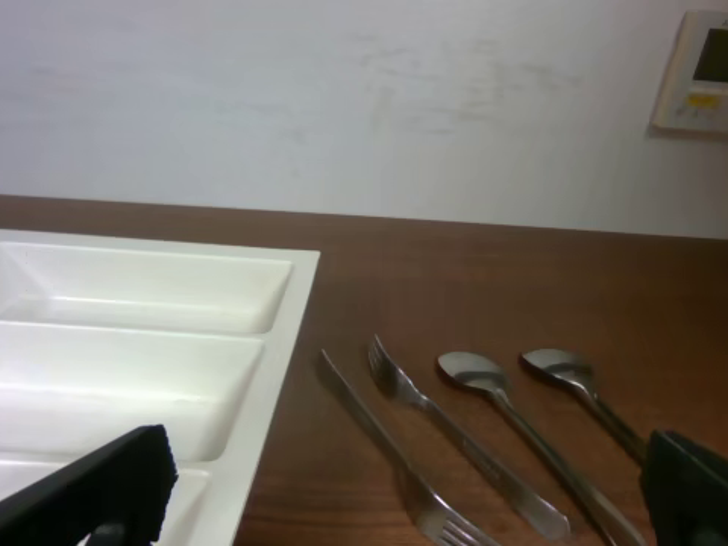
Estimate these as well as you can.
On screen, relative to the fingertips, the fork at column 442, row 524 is lower.
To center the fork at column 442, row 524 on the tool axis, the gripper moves 2 cm right and 17 cm down.
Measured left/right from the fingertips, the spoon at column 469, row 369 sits 5 cm right.
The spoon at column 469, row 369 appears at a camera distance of 38 cm.
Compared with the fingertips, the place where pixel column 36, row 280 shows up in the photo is higher.
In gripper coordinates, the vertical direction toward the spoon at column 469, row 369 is down.
